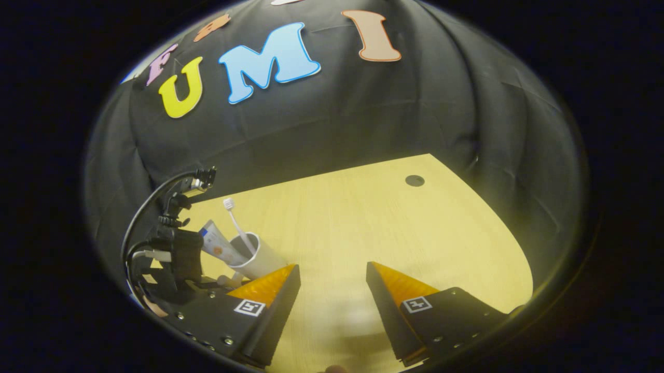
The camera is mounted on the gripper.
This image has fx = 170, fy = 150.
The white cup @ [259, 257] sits 211 mm from the camera.
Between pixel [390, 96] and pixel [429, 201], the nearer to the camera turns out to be pixel [429, 201].
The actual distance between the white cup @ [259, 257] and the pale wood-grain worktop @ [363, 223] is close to 226 mm.
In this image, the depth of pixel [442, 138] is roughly 507 mm.
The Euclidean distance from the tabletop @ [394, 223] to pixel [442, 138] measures 456 mm.
